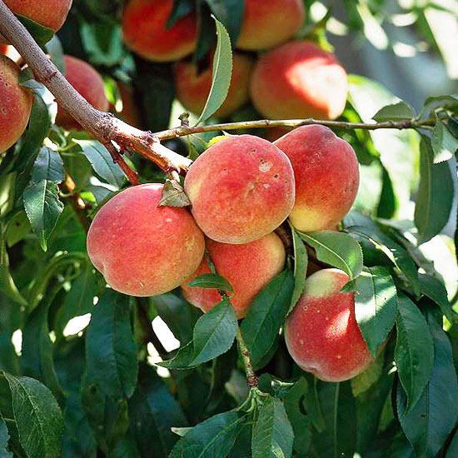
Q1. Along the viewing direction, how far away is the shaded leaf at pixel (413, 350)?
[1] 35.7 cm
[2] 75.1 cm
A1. 2

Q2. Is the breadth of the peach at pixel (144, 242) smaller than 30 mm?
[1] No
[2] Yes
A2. 1

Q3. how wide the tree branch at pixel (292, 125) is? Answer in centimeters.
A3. 0.5 cm

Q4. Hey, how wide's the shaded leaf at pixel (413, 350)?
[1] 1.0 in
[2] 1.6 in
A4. 1

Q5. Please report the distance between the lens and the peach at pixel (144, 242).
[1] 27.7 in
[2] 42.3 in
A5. 1

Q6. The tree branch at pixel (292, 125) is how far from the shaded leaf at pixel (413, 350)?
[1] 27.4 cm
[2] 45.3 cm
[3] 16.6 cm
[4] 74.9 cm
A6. 3

